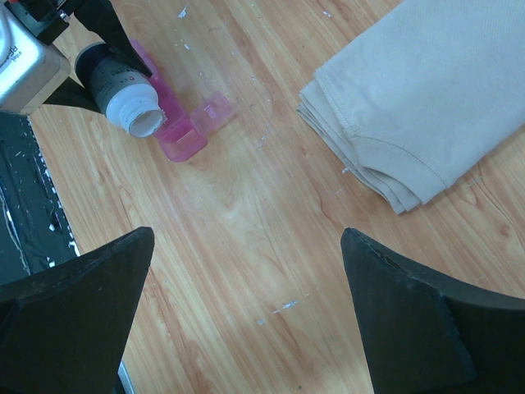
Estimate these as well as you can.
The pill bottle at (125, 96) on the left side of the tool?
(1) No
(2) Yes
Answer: 2
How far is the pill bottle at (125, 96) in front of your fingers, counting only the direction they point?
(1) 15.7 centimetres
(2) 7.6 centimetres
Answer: 1
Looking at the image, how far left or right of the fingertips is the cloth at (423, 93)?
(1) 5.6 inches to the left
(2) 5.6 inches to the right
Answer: 2
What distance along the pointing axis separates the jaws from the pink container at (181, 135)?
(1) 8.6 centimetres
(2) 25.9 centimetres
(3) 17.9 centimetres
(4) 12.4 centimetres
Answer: 3
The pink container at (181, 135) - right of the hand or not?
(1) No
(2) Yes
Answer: 1
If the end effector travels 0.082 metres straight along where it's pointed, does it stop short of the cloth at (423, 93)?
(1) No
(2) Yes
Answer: 2
